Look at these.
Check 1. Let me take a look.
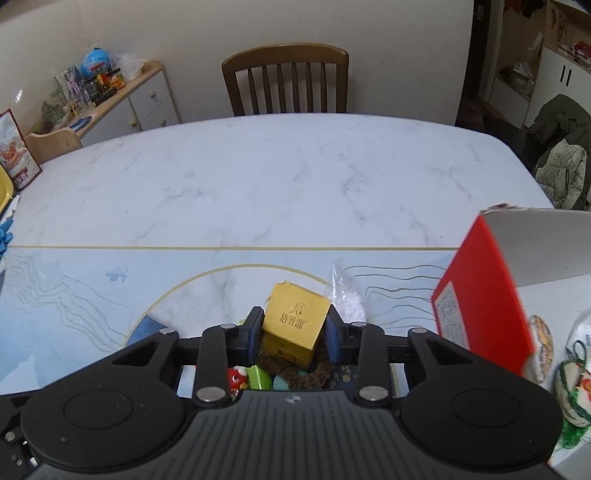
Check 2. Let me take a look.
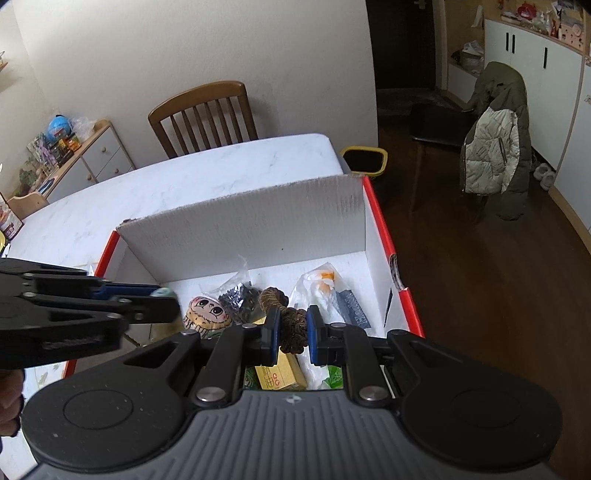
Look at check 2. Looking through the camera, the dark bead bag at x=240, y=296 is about 10.8 inches away.
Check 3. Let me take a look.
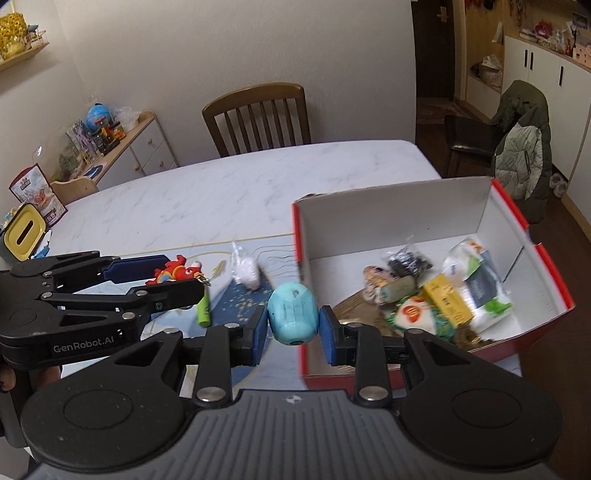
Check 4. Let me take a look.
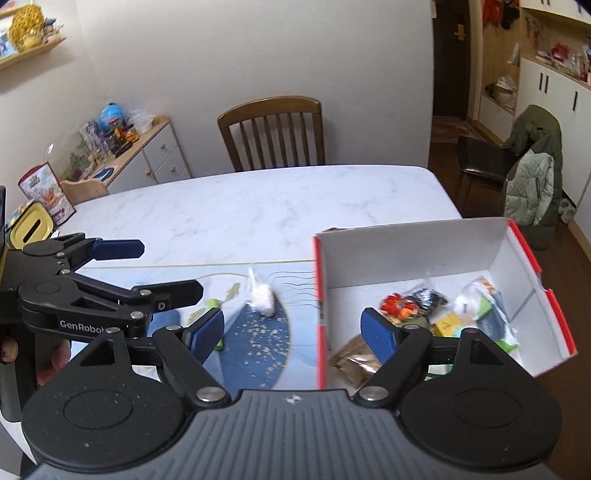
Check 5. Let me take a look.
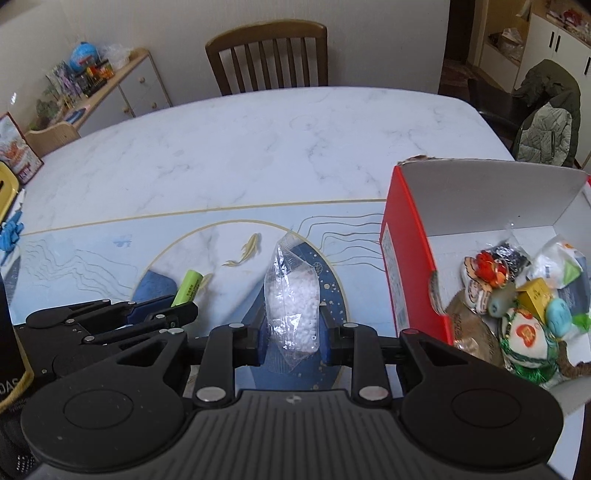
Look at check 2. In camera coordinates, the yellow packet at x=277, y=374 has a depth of 8.3 inches.
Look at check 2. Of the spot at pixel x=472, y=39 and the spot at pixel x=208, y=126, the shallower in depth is the spot at pixel x=208, y=126.
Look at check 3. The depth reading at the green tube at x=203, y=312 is 14.1 inches.
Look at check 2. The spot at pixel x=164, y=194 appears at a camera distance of 19.6 inches.
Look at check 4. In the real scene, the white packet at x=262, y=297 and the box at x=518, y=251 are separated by 14.2 inches, point to point.
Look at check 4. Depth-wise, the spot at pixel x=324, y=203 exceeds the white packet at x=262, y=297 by 6.9 inches.
